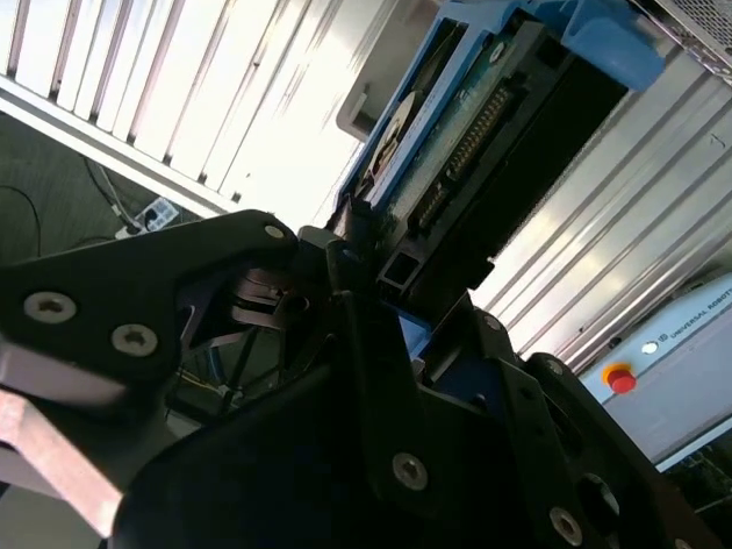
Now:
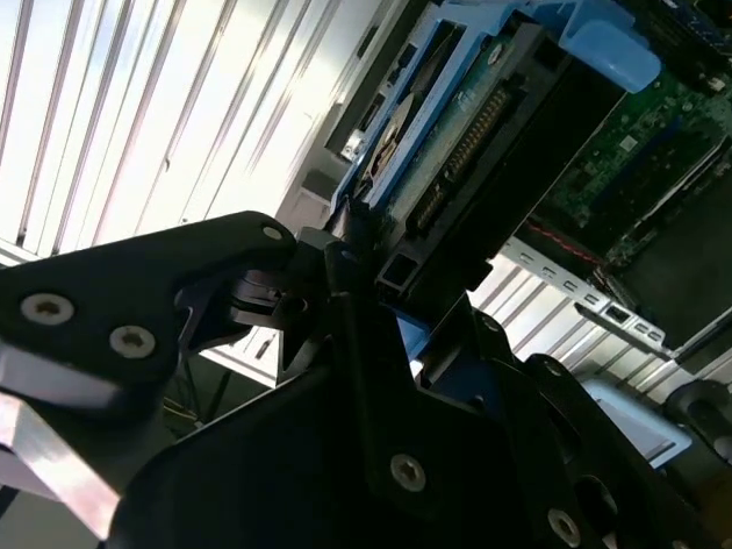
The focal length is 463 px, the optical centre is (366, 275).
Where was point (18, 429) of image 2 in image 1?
on the gripper
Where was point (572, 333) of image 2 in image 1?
[710, 214]
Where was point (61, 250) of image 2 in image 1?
[102, 108]
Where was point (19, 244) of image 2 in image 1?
[52, 100]
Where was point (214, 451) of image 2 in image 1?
on the gripper
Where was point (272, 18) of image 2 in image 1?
out of view
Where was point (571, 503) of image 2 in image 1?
on the gripper
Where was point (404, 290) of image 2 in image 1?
moved
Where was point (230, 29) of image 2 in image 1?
out of view
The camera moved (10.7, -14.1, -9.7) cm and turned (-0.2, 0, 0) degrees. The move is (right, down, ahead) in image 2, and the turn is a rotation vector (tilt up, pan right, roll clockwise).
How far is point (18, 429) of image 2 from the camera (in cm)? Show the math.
Same point in image 1: it moves with the camera, so can't triangulate
Estimated depth ≈ 6.5 cm
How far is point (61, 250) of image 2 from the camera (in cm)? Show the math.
Same point in image 1: (102, 108)
Lens distortion: small
Corrected for the turn = (102, 108) rotated by (0.2, 0, 0) degrees = (102, 106)
Disparity in y = 106 - 250 = -144 px
Pixels from centre = 106 - 275 = -169 px
Depth = (focal length * move down - pixels from centre * move ahead) / disparity = (463 * (-14.1) - (-169) * (-9.7)) / (-144) = (-6528.3 - 1639.3) / (-144) = -8167.6 / (-144) = 56.7 cm
